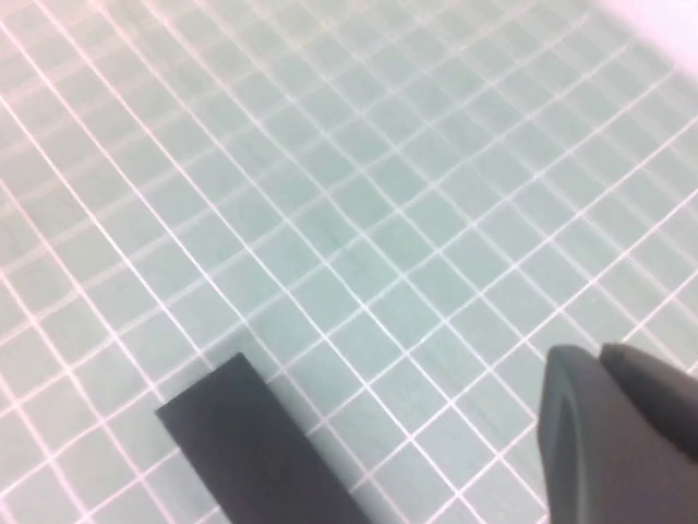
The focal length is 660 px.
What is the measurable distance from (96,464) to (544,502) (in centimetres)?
31.6

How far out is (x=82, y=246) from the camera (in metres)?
0.543

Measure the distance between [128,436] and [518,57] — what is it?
0.504m

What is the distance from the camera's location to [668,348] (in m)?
0.533

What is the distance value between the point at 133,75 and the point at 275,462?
1.297 feet

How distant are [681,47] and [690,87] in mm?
41

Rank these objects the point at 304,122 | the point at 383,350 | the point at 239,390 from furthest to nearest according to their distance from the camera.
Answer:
the point at 304,122
the point at 383,350
the point at 239,390

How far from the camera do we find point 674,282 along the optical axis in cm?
56.1

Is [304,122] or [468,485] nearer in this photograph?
[468,485]

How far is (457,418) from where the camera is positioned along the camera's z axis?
497 millimetres

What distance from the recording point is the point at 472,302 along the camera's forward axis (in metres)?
0.541

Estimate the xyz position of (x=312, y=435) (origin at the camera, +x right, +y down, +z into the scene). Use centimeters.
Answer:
(-2.5, 11.6, 48.3)

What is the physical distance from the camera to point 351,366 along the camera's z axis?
0.510 metres

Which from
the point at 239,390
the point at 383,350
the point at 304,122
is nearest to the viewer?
the point at 239,390

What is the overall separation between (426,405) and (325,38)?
0.380 metres

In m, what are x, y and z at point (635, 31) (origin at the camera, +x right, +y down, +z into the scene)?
(0.293, -0.249, 0.679)

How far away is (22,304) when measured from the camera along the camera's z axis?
51.8 centimetres

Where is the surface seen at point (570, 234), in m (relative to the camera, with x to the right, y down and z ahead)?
(0.194, -0.036, 0.576)

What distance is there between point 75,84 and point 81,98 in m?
0.019

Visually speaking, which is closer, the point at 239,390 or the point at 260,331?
the point at 239,390

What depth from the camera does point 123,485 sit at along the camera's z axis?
1.514 ft

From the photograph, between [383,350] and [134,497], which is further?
[383,350]

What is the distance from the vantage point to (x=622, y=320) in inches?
21.34
